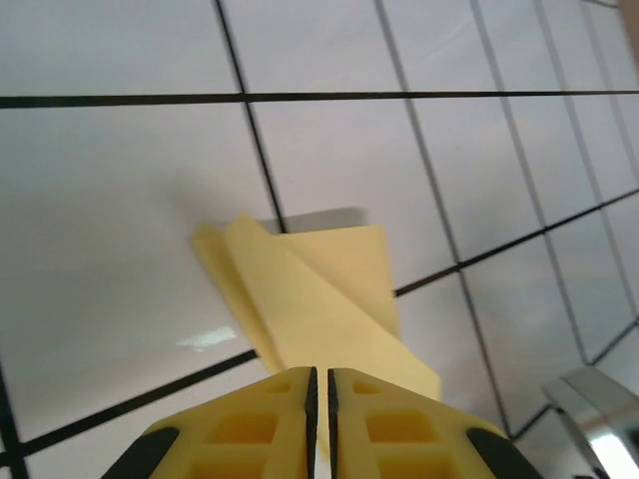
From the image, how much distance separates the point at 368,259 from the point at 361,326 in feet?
0.11

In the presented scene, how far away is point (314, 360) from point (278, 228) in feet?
0.18

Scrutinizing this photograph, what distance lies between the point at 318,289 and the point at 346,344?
0.03m

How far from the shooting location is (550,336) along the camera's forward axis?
0.25m

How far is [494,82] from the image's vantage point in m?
0.27

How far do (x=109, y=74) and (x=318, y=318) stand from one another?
0.384ft

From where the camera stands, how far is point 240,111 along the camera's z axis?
0.16 metres

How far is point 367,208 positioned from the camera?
189 mm

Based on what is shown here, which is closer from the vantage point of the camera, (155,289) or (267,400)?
(267,400)

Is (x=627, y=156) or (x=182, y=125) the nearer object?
(x=182, y=125)

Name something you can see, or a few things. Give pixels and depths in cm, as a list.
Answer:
- folded paper (319, 289): 15.7 cm

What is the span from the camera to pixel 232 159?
156mm

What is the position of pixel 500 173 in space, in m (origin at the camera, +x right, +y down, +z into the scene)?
(0.119, -0.045, 0.256)

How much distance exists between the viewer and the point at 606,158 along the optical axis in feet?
1.16

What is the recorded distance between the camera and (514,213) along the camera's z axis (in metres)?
0.26

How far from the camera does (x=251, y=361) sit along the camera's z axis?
145 millimetres

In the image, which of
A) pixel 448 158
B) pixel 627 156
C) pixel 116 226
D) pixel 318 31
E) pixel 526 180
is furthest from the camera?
pixel 627 156

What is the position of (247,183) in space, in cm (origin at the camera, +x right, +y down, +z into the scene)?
(-2.8, -2.3, 15.8)
